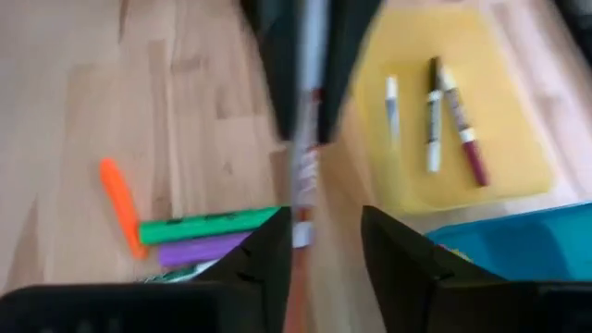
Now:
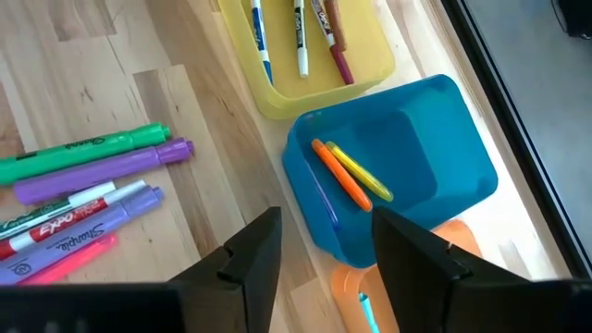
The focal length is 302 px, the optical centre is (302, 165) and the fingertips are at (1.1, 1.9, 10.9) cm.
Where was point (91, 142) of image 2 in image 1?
[226, 217]
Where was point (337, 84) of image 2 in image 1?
[467, 184]
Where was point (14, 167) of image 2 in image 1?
[163, 231]
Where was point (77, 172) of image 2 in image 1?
[209, 243]
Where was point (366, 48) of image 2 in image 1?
[510, 153]
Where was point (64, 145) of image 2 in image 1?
[204, 216]
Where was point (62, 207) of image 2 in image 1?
[190, 274]
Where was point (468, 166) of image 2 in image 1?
out of view
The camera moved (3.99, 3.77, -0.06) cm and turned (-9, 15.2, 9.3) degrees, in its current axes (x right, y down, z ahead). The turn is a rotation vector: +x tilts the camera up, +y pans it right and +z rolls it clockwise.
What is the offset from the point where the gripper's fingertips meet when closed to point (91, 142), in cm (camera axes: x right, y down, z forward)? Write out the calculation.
Match in image 1: (226, 217)
Lens distortion: small
Corrected for the turn = (226, 217) rotated by (9, -15.2, -9.3) degrees = (142, 191)
Shift in x = 142 − 91 = 51 px
Pixels from centre = 142 − 302 = -160 px
Depth = (focal length × move right − pixels from centre × move ahead) / shift = (302 × 3.99 − (-160) × (-0.06)) / 51 = (1204.98 − 9.6) / 51 = 1195.38 / 51 = 23.4 cm
Right of the camera ≈ -16.7 cm
Down from the camera ≈ -1.8 cm
From the fingertips = (right, down, depth) − fingertips = (-16.7, -1.8, 23.4) − (1.1, 1.9, 10.9) = (-17.8, -3.7, 12.5) cm
Would the fingertips close on that exact spot? no
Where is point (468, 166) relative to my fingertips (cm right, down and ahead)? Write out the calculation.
Match in image 1: out of view, so can't triangulate
Depth by eye ≈ 31.0 cm
Right of the camera ≈ 17.2 cm
Down from the camera ≈ 0.1 cm
From the fingertips = (right, down, depth) − fingertips = (17.2, 0.1, 31.0) − (1.1, 1.9, 10.9) = (16.1, -1.8, 20.1) cm
Would the fingertips close on that exact spot? no
